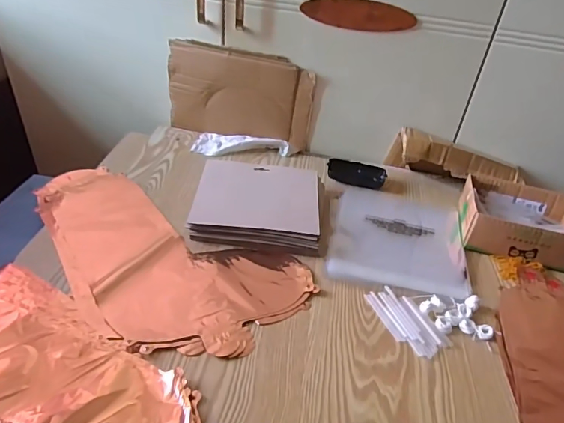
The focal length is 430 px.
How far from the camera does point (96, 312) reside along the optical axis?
549mm

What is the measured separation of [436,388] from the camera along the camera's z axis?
1.631 feet

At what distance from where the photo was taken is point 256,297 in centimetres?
57.7

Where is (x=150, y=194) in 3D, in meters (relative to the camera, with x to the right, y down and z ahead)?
(-0.221, -0.030, 0.742)

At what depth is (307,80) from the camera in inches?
31.75

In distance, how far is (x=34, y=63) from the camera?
944mm

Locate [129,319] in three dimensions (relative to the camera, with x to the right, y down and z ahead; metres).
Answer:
(-0.186, 0.132, 0.540)

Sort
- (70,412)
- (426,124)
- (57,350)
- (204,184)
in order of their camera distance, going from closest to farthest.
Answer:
(70,412) → (57,350) → (204,184) → (426,124)

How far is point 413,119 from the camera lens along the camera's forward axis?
33.14 inches

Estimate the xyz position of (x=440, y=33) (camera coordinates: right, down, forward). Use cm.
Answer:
(27.9, -31.2, 73.9)

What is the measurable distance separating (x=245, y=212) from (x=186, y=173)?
189 mm

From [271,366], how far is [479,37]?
0.639m

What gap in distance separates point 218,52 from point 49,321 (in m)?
0.533

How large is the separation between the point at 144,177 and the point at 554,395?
27.13 inches

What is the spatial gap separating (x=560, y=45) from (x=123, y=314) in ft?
2.638

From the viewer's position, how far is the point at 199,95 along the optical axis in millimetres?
859

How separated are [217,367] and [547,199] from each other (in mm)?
627

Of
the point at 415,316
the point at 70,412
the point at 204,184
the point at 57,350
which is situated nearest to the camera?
the point at 70,412

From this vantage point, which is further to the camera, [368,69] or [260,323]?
[368,69]

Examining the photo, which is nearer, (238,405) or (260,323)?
(238,405)

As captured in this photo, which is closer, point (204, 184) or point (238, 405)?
point (238, 405)

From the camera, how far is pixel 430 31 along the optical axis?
2.431ft

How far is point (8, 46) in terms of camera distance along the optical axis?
0.916 m
